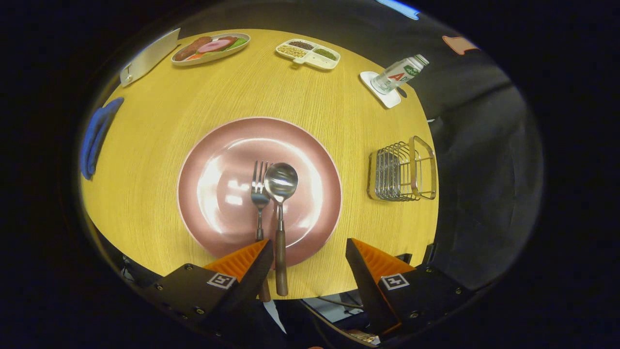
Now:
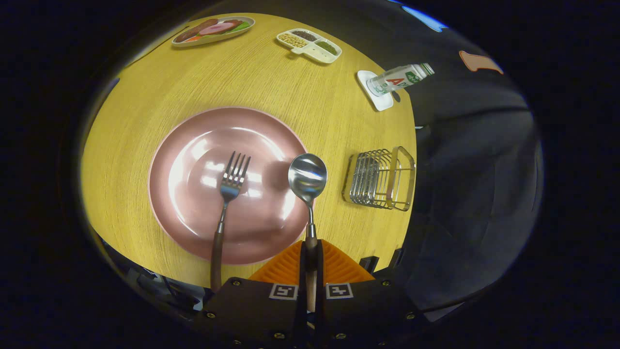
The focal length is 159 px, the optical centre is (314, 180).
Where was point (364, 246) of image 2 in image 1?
[396, 244]
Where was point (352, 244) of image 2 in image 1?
[384, 242]
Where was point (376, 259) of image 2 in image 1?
[409, 256]
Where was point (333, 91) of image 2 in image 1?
[342, 95]
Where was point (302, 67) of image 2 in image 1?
[307, 75]
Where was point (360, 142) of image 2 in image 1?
[377, 140]
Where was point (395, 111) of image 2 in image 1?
[404, 107]
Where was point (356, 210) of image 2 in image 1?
[383, 207]
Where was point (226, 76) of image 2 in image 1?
[237, 92]
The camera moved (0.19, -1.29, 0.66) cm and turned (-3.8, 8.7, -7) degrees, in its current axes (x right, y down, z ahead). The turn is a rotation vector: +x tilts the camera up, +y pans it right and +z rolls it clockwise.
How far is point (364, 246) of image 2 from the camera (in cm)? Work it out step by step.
In image 1: (396, 244)
Lens distortion: too large to triangulate
Estimated depth ≈ 31.3 cm
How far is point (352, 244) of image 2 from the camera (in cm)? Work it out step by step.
In image 1: (384, 242)
Lens distortion: too large to triangulate
Estimated depth ≈ 29.3 cm
